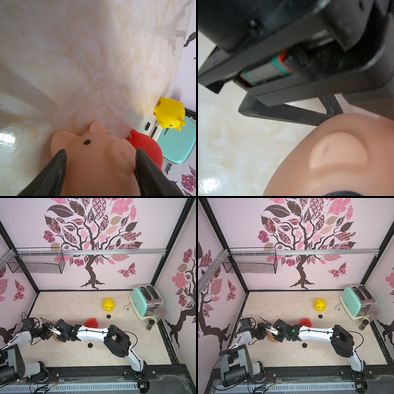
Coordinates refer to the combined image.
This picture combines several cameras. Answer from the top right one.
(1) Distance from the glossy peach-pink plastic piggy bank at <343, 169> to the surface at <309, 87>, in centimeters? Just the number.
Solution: 3.7
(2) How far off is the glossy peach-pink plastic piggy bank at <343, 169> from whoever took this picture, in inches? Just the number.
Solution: 3.1
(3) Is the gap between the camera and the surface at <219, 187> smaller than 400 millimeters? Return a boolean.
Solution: true
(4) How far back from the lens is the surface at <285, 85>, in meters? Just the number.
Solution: 0.076
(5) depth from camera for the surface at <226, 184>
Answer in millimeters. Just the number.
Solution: 186
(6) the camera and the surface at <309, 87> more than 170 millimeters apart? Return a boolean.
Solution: false
